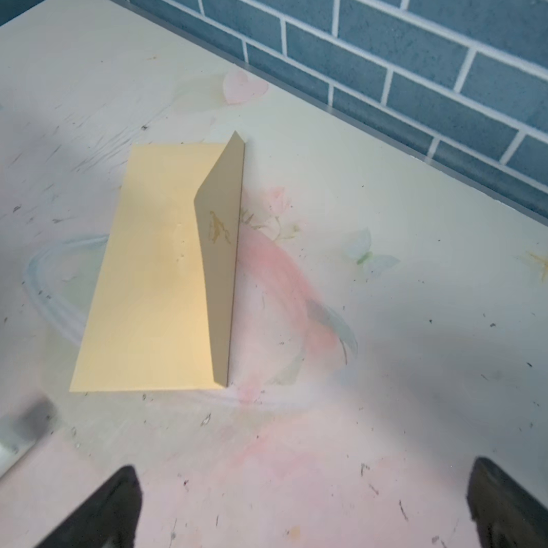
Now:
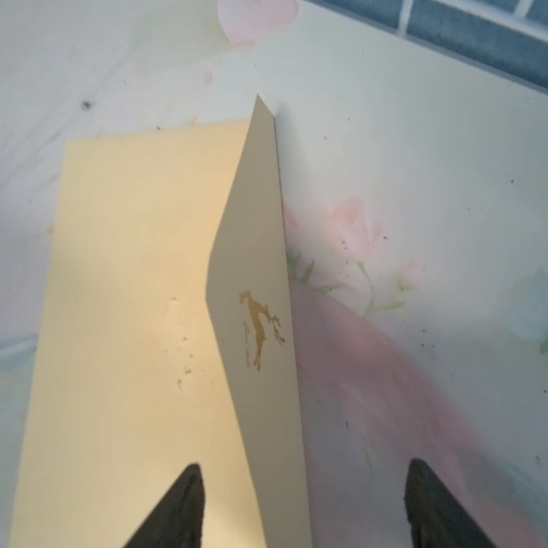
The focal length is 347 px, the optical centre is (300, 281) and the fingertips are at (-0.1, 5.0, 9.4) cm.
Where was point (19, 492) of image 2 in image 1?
[94, 300]
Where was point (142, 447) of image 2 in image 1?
[156, 286]
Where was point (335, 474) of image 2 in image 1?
[246, 305]
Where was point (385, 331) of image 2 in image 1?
[282, 248]
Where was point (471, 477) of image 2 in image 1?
[310, 311]
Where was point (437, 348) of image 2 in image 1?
[306, 257]
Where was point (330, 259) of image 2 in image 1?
[261, 214]
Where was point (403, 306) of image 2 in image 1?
[294, 238]
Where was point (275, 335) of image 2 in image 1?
[225, 238]
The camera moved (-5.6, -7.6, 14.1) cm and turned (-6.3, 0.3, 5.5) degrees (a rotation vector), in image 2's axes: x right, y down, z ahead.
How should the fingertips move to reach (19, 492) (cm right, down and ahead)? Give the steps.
In image 1: (94, 300)
Lens distortion: small
Corrected for the turn = (94, 300) rotated by (6.3, -0.3, -5.5) degrees = (93, 282)
Disparity in y = 282 - 492 = -210 px
Pixels from centre = 282 - 281 = 1 px
Depth = (focal length * move down - pixels from centre * move ahead) / disparity = (347 * (-7.6) - 1 * 14.1) / (-210) = (-2637.2 - 14.1) / (-210) = -2651.3 / (-210) = 12.6 cm
Right of the camera ≈ -10.3 cm
Down from the camera ≈ 7.1 cm
From the fingertips = (right, down, depth) - fingertips = (-10.3, 7.1, 12.6) - (-0.1, 5.0, 9.4) = (-10.2, 2.1, 3.2) cm
Would closing now pinch that exact spot? no
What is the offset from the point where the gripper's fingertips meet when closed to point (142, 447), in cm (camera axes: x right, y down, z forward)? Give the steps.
In image 1: (156, 286)
Lens distortion: small
Corrected for the turn = (156, 286) rotated by (6.3, -0.3, -5.5) degrees = (153, 262)
Disparity in y = 262 - 447 = -185 px
Pixels from centre = 262 - 281 = -19 px
Depth = (focal length * move down - pixels from centre * move ahead) / disparity = (347 * (-7.6) - (-19) * 14.1) / (-185) = (-2637.2 - (-267.9)) / (-185) = -2369.3 / (-185) = 12.8 cm
Right of the camera ≈ -5.8 cm
Down from the camera ≈ 5.7 cm
From the fingertips = (right, down, depth) - fingertips = (-5.8, 5.7, 12.8) - (-0.1, 5.0, 9.4) = (-5.7, 0.7, 3.4) cm
Would closing now pinch that exact spot? no
